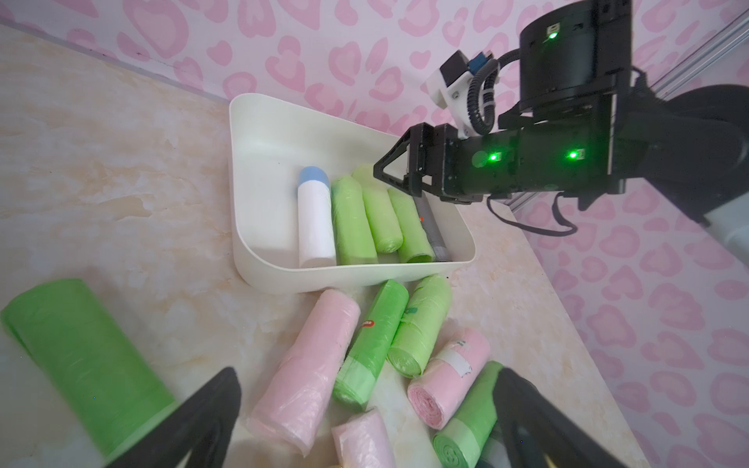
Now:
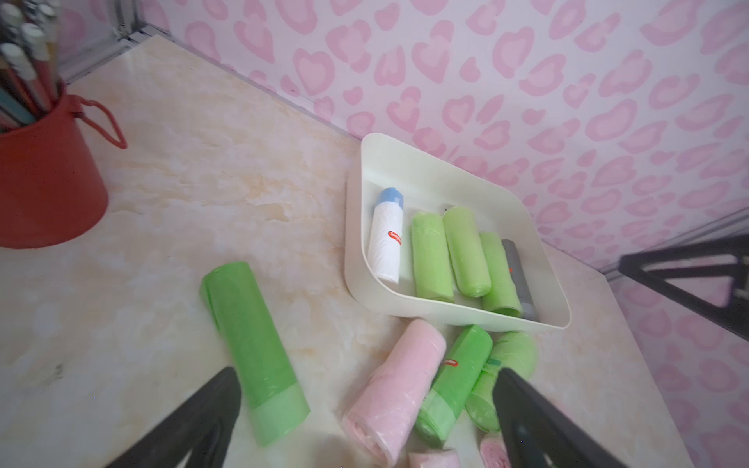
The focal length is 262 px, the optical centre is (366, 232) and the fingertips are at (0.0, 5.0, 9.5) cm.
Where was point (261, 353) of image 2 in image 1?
[111, 384]
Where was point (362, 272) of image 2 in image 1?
[247, 255]
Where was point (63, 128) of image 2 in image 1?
out of view
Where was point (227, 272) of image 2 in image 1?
[43, 299]
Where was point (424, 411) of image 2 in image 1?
[340, 382]
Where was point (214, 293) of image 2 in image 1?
[23, 329]
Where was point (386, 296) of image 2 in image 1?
[284, 276]
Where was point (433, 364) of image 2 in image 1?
[345, 331]
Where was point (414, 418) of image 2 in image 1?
[329, 392]
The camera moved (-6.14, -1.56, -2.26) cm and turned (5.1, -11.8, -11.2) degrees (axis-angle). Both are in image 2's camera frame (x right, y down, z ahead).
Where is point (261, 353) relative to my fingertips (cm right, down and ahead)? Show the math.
Match in image 1: (111, 384)
Lens distortion: small
Without the rotation = (111, 384) rotated by (-5.1, 11.8, 11.2) degrees = (169, 346)
Disparity in x = 169 - 261 = -92 px
Pixels from centre = 169 - 366 = -197 px
Depth = (focal length × move right - pixels from centre × move ahead) / disparity = (262 × (-6.14) - (-197) × (-2.26)) / (-92) = (-1608.68 - 445.22) / (-92) = -2053.9 / (-92) = 22.3 cm
Right of the camera ≈ -8.9 cm
Down from the camera ≈ 9.6 cm
From the fingertips = (right, down, depth) - fingertips = (-8.9, 9.6, 22.3) - (0.0, 5.0, 9.5) = (-8.9, 4.6, 12.8) cm
Between the fingers? no
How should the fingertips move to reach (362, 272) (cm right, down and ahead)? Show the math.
Match in image 1: (247, 255)
Lens distortion: small
Without the rotation = (247, 255) rotated by (-5.1, 11.8, 11.2) degrees = (302, 259)
Disparity in x = 302 - 362 = -60 px
Pixels from centre = 302 - 366 = -64 px
Depth = (focal length × move right - pixels from centre × move ahead) / disparity = (262 × (-6.14) - (-64) × (-2.26)) / (-60) = (-1608.68 - 144.64) / (-60) = -1753.32 / (-60) = 29.2 cm
Right of the camera ≈ -0.4 cm
Down from the camera ≈ 4.1 cm
From the fingertips = (right, down, depth) - fingertips = (-0.4, 4.1, 29.2) - (0.0, 5.0, 9.5) = (-0.4, -0.9, 19.7) cm
Between the fingers? no
